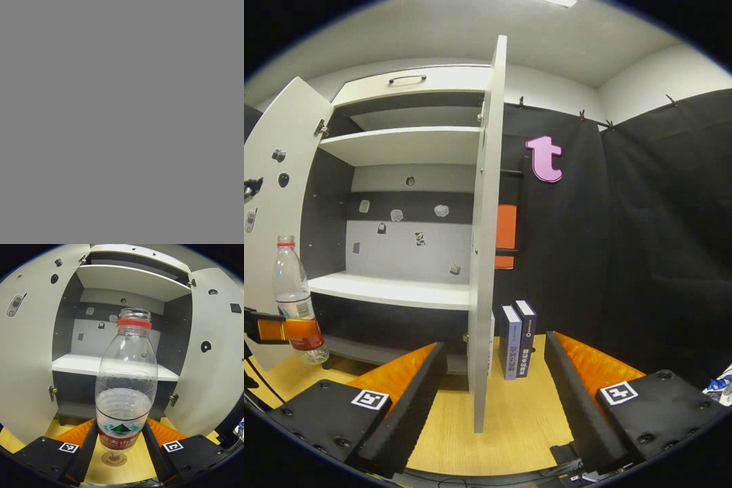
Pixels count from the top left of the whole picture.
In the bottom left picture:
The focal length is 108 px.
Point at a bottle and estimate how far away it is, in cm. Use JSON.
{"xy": [125, 387], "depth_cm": 8.6}
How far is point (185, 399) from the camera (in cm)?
30.6
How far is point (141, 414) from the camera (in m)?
0.09
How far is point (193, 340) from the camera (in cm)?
30.9
